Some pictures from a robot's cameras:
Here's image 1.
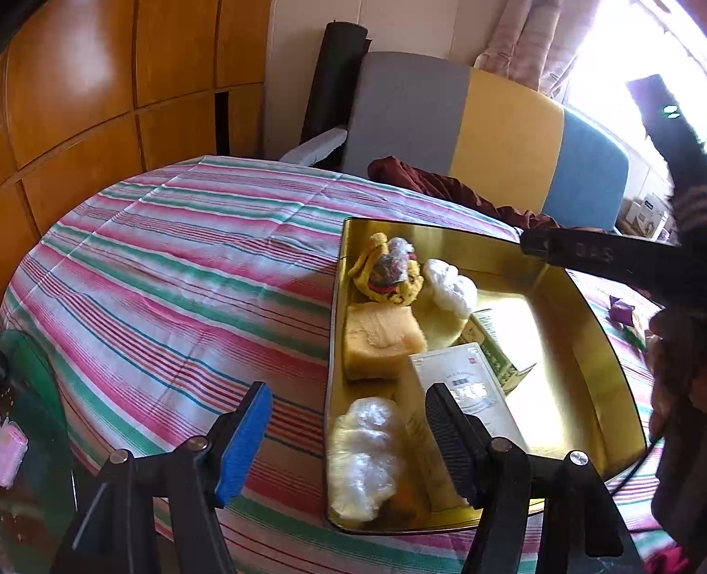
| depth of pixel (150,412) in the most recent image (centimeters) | 15.8 |
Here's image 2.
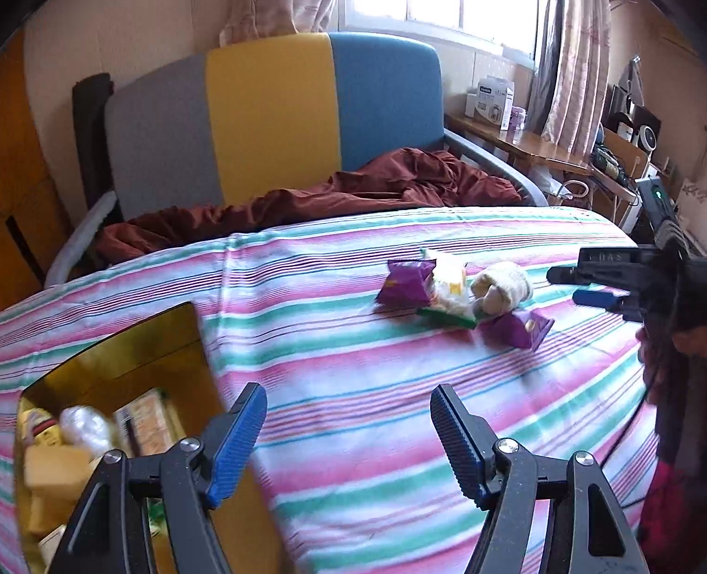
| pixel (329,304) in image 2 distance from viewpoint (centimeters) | 28.5 |
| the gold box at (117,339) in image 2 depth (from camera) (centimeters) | 19.1 |
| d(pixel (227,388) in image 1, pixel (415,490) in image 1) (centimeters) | 15.1 |
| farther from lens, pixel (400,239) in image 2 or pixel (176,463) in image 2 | pixel (400,239) in image 2 |
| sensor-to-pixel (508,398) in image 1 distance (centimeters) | 20.6 |
